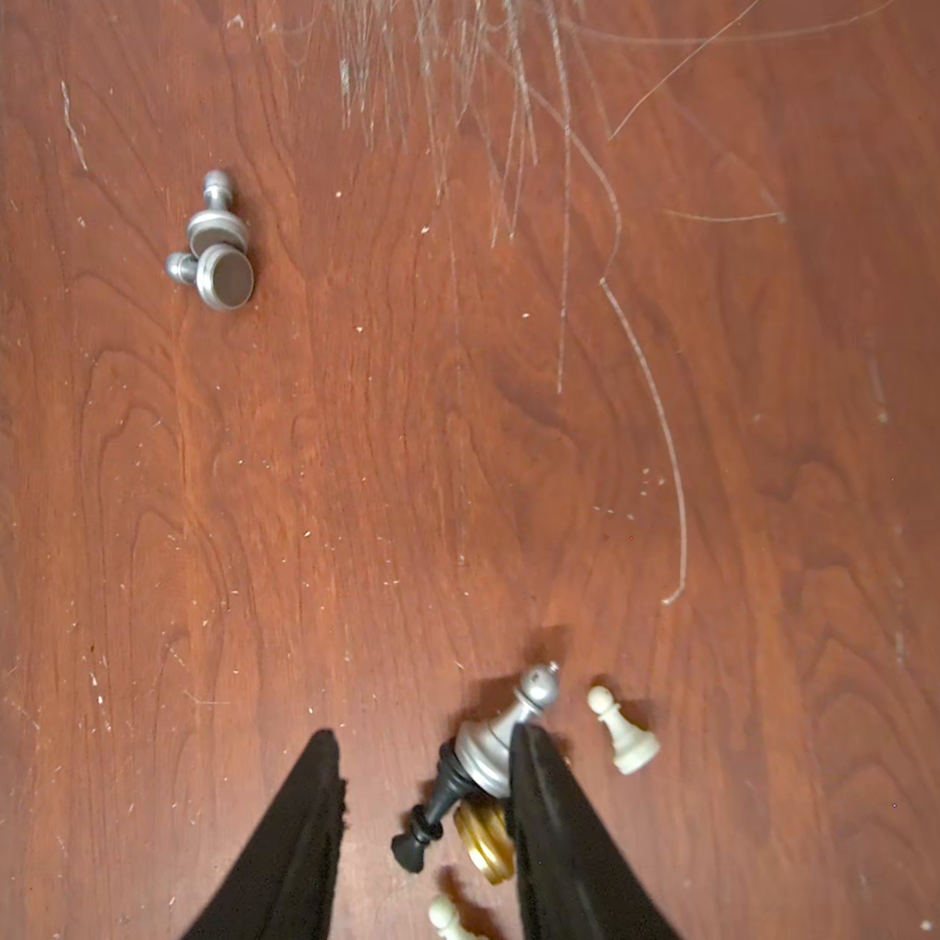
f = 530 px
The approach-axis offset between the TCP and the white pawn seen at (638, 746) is 2 inches.
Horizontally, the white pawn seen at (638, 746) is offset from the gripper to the right.
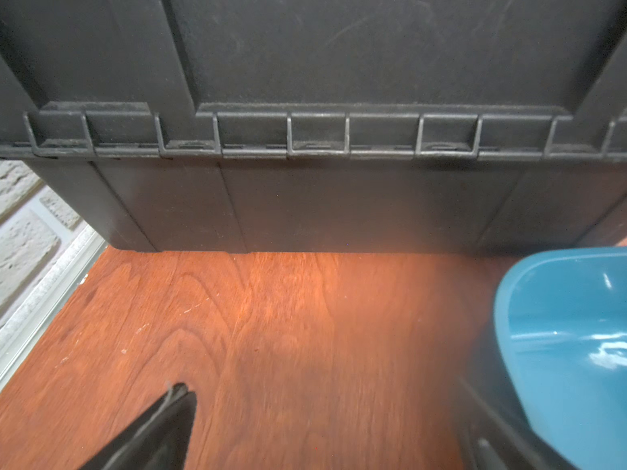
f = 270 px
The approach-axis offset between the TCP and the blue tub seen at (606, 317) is 2 inches.
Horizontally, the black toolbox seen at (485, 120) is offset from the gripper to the right.
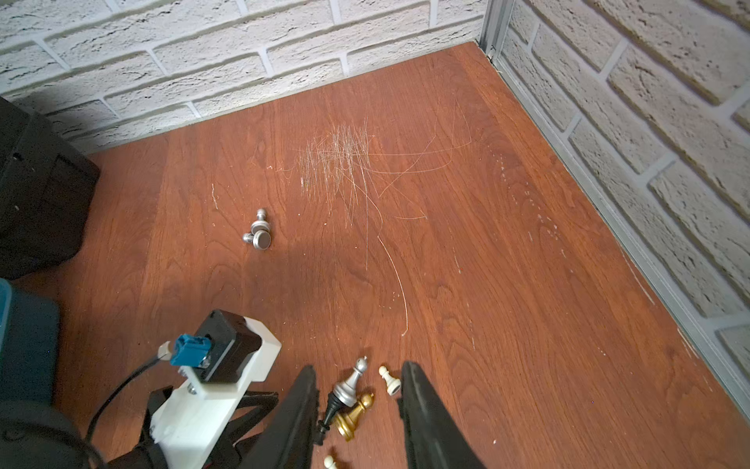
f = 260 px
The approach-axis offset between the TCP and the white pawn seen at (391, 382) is 4 inches.
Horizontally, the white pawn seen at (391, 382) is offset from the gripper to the right.
